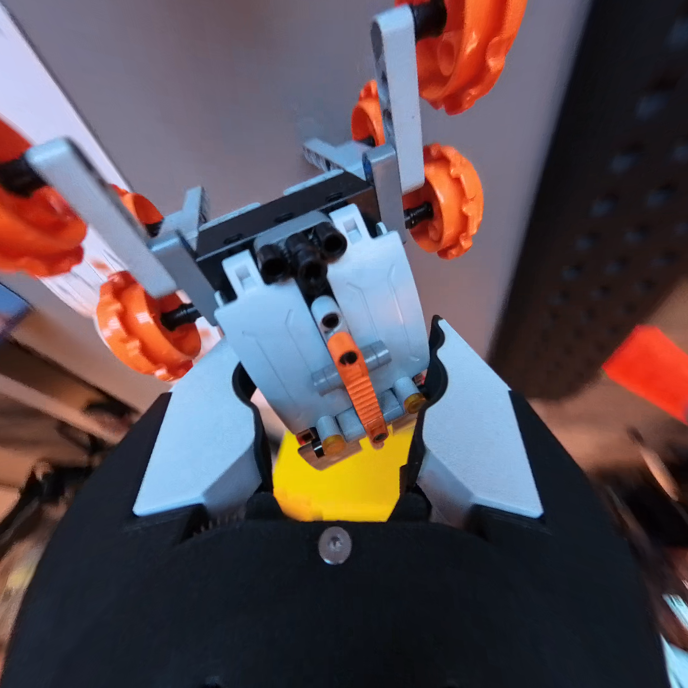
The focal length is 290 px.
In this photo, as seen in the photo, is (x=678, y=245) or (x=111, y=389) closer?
(x=678, y=245)

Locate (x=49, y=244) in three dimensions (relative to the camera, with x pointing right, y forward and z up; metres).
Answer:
(-0.068, 0.066, 0.023)

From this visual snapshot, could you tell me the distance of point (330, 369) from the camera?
9.0cm

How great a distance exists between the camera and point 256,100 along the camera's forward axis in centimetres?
14.2

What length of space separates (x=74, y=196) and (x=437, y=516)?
0.112m

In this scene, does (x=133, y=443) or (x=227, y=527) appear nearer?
(x=227, y=527)

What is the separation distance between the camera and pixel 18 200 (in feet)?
0.200

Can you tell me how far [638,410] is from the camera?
1797 mm

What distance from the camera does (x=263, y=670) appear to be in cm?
3.8

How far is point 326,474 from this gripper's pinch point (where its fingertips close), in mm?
340

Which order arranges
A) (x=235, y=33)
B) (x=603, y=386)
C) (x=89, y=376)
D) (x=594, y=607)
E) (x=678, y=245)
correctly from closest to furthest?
1. (x=594, y=607)
2. (x=235, y=33)
3. (x=678, y=245)
4. (x=89, y=376)
5. (x=603, y=386)

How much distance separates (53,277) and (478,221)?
311mm

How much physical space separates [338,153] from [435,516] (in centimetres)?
12.8

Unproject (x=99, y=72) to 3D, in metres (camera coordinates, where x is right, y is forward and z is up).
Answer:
(-0.116, 0.137, 0.129)

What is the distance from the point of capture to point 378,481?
0.402 meters

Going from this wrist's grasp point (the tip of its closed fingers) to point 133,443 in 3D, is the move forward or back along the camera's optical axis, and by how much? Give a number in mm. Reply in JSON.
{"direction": "back", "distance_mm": 80}

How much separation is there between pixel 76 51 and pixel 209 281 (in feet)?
0.489

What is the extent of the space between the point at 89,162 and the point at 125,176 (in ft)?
0.478

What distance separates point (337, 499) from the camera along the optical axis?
0.404 metres

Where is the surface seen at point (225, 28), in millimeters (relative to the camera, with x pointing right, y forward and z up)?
(-51, 123, 134)

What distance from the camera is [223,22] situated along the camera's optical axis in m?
0.122

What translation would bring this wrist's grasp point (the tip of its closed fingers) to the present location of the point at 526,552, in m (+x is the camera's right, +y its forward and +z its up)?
(0.034, -0.100, -0.052)

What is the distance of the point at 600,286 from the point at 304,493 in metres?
0.401

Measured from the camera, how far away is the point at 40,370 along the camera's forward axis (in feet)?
1.221

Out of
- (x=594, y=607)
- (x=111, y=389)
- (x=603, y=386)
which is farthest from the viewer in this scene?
(x=603, y=386)

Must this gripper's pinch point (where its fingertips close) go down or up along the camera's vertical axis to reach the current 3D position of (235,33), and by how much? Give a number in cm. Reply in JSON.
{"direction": "up", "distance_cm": 11.9}
